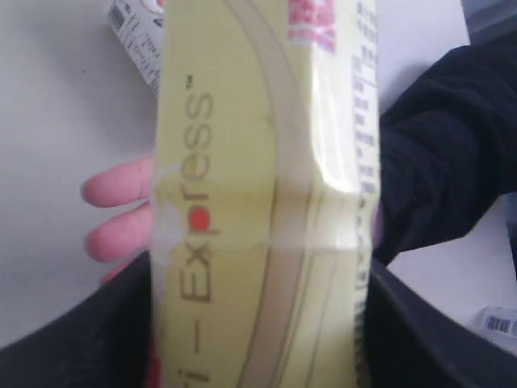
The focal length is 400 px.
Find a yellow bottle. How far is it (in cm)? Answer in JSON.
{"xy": [258, 186], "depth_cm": 8.2}
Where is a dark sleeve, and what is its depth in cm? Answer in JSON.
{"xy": [452, 145], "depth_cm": 36.8}
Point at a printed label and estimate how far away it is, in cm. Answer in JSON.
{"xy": [136, 36], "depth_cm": 27.9}
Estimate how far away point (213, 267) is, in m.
0.083
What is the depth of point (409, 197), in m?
0.334
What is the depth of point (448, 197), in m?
0.363
